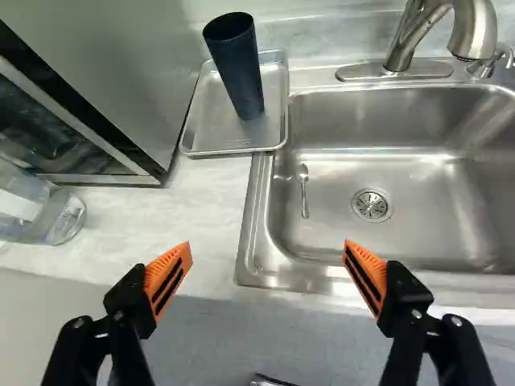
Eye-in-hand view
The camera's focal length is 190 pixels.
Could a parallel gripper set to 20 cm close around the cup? Yep.
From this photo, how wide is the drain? 10.1 cm.
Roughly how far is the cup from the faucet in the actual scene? 33.6 cm.
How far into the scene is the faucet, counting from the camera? 34.4 cm.
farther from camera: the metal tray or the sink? The metal tray.
